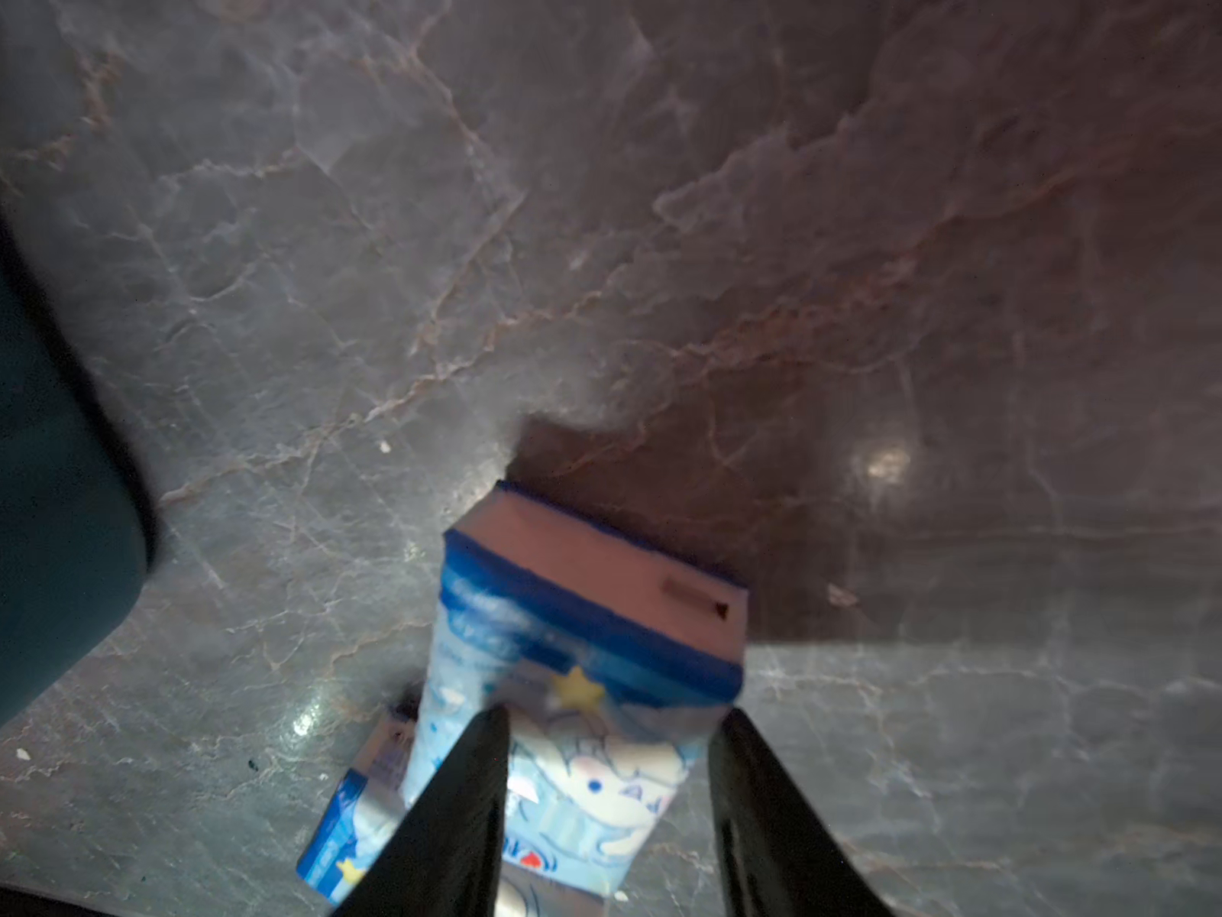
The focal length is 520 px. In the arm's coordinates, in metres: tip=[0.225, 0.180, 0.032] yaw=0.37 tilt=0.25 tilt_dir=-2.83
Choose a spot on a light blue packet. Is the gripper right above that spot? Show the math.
Light blue packet: pixel (577, 634)
Where the gripper would land: (604, 742)
Error right in the picture ≈ -0.004 m
Error up in the picture ≈ 0.026 m
Picture right, in the arm's axes = (cos(yaw), sin(yaw)) = (cos(0.37), sin(0.37)) = (0.932, 0.362)
Picture up, in the arm's axes = (-sin(yaw), cos(yaw)) = (-0.362, 0.932)
Move = error right × picture right + error up × picture up = -0.004 × (0.932, 0.362) + 0.026 × (-0.362, 0.932) = (-0.013, 0.023) m
New position = tip + move = (0.225, 0.180) + (-0.013, 0.023) = (0.212, 0.203) m
Length of the move = √((-0.013)² + 0.023²) = 0.026 m
Lined up (within 0.02 m)? 0.026 ≥ 0.02, so no
